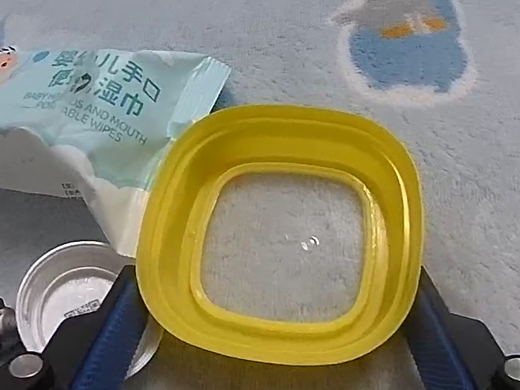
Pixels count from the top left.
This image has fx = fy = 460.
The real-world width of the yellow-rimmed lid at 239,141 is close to 0.074 meters.
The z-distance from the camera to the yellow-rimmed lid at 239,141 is 0.138 meters.
